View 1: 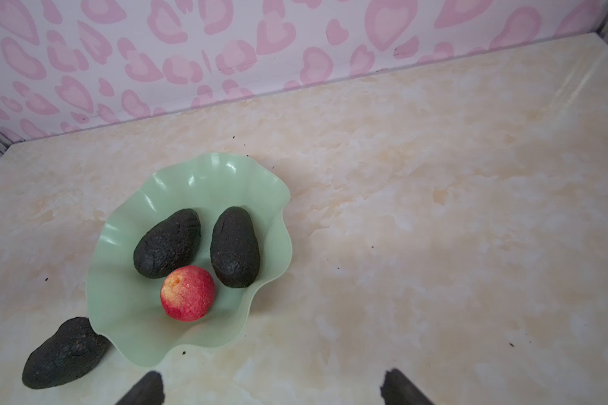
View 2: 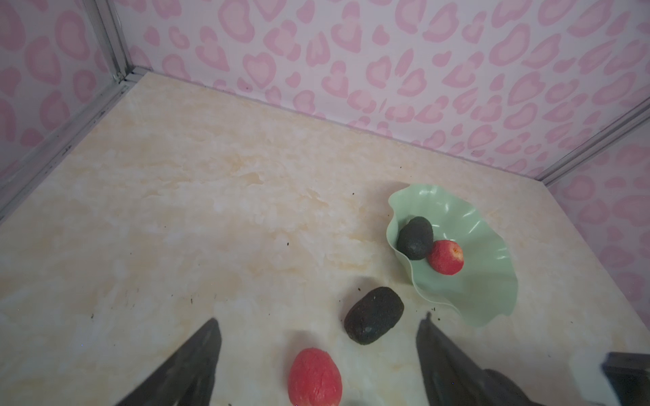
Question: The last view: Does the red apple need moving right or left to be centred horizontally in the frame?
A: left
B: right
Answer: A

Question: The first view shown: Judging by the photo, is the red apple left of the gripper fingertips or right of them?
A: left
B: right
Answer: A

